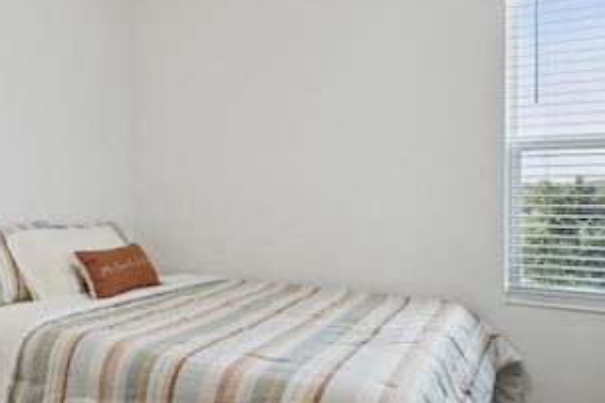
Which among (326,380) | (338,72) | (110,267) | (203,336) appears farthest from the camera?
(338,72)

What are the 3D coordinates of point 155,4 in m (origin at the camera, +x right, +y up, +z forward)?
(-1.02, 1.36, 3.98)

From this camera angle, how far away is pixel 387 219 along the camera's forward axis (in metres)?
3.39

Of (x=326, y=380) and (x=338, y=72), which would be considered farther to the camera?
(x=338, y=72)

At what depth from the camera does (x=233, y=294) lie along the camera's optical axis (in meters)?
3.06

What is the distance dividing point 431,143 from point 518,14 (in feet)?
2.44

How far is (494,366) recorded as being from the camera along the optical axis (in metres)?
2.91

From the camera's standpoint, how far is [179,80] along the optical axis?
3932 mm

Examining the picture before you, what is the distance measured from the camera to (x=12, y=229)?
2932 millimetres

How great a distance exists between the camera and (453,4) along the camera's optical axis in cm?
325

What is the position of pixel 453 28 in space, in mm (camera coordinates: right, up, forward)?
(751, 894, 3251)

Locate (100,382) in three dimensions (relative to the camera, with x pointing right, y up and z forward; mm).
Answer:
(-705, -629, 1982)

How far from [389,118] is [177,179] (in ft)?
4.80

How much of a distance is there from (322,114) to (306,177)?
1.25 ft

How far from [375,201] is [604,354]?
4.10 ft

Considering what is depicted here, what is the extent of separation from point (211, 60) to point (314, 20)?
28.9 inches

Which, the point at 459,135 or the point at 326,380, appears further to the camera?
the point at 459,135

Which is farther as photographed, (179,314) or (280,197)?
(280,197)

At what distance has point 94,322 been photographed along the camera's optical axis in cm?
229

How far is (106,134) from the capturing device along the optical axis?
3819 millimetres

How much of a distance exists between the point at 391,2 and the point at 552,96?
94 cm

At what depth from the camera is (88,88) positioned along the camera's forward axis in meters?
3.64

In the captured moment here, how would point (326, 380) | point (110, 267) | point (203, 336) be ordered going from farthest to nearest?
point (110, 267) → point (203, 336) → point (326, 380)
